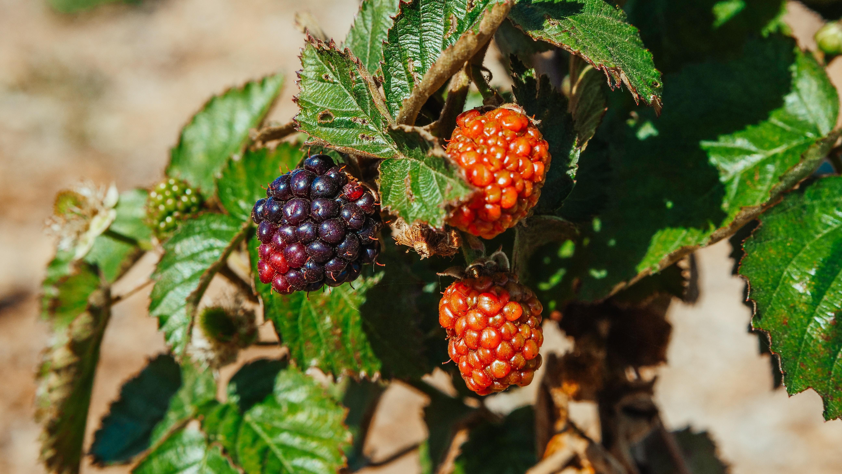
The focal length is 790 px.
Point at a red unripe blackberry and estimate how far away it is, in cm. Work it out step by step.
Location: (493, 328)
Opposite edges: (476, 264), (506, 387)
Span in pixels = √((506 − 476)² + (387 − 264)²) = 127 px
True span ≈ 2.1 cm
Distance from the camera = focal length × true span ÷ span in pixels = 790 × 2.1 ÷ 127 = 13.1 cm
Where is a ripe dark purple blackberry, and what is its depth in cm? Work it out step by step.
Location: (316, 227)
Opposite edges: (280, 293), (346, 173)
Span in pixels = √((346 − 280)² + (293 − 173)²) = 137 px
True span ≈ 2.4 cm
Distance from the camera = focal length × true span ÷ span in pixels = 790 × 2.4 ÷ 137 = 13.8 cm
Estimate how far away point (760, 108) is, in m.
0.19
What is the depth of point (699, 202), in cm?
17.9
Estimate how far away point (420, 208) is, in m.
0.12
